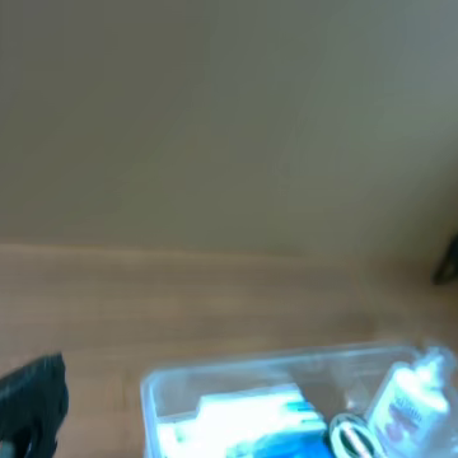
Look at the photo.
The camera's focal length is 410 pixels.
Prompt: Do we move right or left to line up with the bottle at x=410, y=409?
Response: right

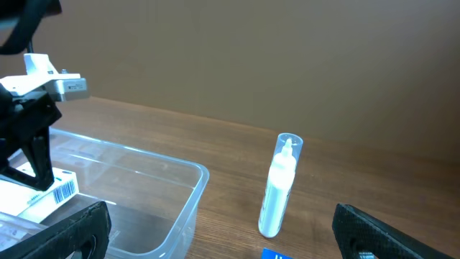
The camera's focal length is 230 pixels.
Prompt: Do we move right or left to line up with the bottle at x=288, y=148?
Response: right

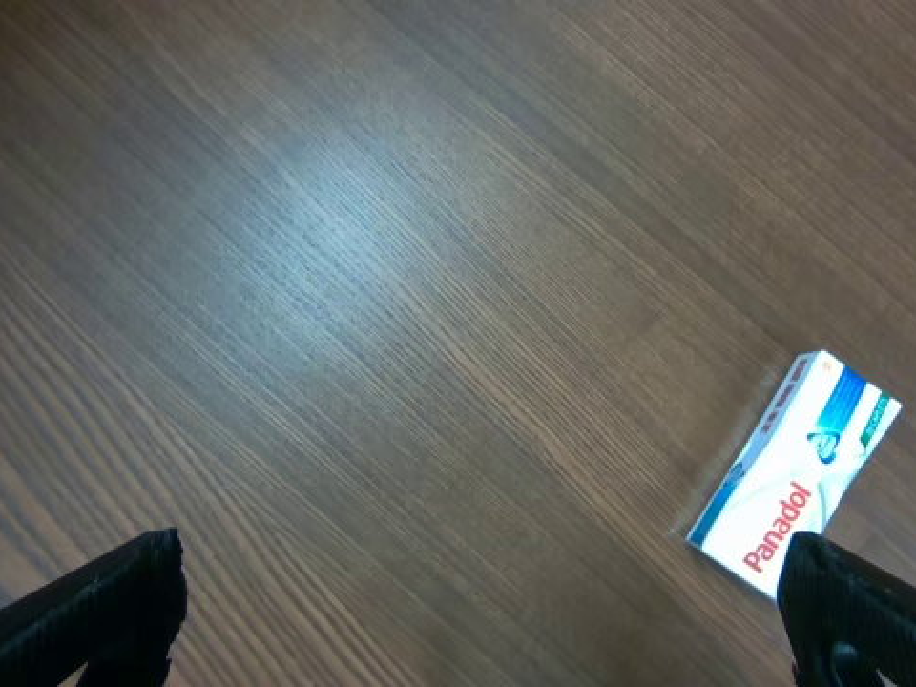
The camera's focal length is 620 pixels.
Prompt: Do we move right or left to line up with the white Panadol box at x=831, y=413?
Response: right

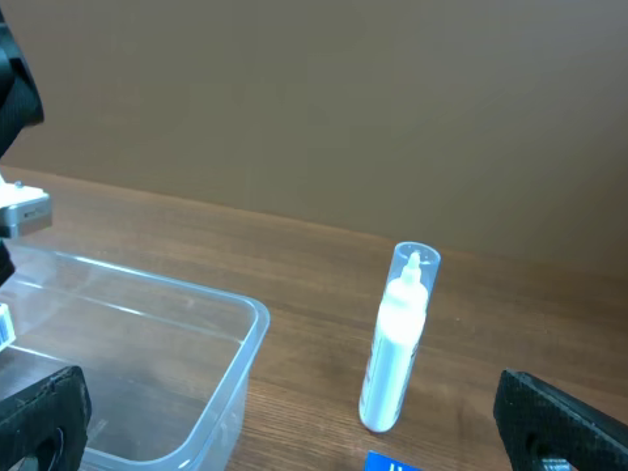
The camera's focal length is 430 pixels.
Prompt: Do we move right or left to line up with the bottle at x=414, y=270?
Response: right

